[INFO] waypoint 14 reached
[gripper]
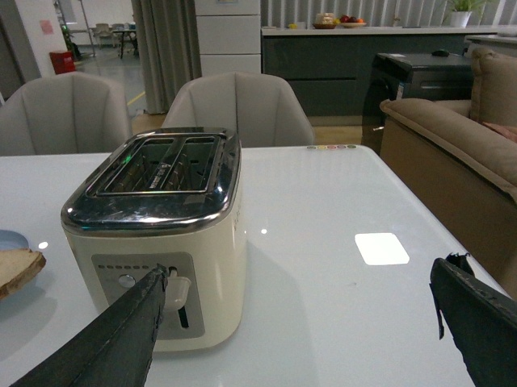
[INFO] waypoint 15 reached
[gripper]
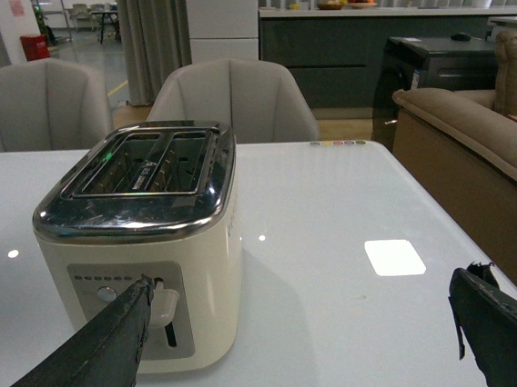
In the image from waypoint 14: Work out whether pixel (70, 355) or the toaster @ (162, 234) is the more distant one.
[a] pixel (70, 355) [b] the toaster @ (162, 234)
[b]
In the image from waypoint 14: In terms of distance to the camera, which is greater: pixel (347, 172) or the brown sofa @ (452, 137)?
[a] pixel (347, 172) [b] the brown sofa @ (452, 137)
[b]
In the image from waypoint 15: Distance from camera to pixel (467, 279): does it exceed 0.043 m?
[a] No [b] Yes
[b]
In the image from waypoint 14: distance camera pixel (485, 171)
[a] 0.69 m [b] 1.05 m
[b]
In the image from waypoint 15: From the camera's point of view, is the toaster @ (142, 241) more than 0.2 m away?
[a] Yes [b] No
[a]
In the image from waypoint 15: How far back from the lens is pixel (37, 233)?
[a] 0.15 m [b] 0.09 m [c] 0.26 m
[c]
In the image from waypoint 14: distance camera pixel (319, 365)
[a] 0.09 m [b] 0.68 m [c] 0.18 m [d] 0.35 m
[d]
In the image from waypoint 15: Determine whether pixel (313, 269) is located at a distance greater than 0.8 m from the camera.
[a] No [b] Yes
[a]
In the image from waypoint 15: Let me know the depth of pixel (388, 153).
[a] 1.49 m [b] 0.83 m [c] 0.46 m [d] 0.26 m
[b]
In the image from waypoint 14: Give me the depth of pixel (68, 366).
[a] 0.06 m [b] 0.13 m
[a]
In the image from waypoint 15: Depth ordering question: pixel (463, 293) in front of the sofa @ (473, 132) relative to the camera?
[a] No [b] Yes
[b]
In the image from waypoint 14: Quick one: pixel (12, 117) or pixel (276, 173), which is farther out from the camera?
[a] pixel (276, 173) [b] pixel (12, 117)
[b]
